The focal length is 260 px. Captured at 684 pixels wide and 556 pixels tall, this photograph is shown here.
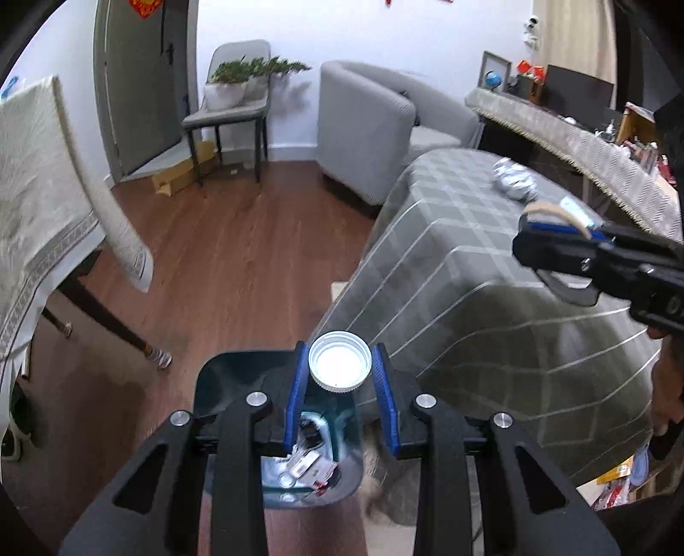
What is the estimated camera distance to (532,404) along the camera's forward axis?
120mm

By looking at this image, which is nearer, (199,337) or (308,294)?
(199,337)

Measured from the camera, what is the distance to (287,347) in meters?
0.68

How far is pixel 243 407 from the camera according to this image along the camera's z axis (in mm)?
72

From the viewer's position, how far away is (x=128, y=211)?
1109mm

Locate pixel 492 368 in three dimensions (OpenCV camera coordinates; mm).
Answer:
(111, 62, 160)

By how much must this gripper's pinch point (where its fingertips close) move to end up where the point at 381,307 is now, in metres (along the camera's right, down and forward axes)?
(0.042, -0.010, 0.131)

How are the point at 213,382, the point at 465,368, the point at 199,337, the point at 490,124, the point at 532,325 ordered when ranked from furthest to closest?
1. the point at 490,124
2. the point at 199,337
3. the point at 213,382
4. the point at 465,368
5. the point at 532,325

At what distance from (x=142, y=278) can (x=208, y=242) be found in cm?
61.4

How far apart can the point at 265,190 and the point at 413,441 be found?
135.4 cm

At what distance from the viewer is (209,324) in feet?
2.29

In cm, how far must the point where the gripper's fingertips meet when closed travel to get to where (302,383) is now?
3.7

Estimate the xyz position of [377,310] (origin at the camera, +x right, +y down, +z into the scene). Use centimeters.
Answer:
(3.9, 2.8, 26.6)

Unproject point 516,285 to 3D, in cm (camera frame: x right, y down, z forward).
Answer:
(11.8, 0.2, 14.7)

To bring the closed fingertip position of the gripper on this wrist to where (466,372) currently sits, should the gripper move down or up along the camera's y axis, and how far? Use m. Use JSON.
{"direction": "down", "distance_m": 0.041}

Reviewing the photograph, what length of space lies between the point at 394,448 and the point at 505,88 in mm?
2060

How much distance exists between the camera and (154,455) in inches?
1.88

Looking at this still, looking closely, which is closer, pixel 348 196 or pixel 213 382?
pixel 213 382

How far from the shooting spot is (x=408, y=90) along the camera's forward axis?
1.13 m

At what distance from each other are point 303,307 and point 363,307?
0.51 meters

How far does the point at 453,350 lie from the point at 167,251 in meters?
1.07

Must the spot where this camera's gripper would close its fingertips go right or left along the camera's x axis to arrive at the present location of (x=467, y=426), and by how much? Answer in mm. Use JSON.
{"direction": "right", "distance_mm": 41}

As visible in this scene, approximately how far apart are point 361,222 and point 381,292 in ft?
2.93

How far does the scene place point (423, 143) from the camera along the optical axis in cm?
92.7

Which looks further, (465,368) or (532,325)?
(465,368)

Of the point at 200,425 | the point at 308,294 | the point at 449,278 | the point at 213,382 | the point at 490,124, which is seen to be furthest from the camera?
the point at 490,124

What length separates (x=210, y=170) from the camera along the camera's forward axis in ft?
4.54
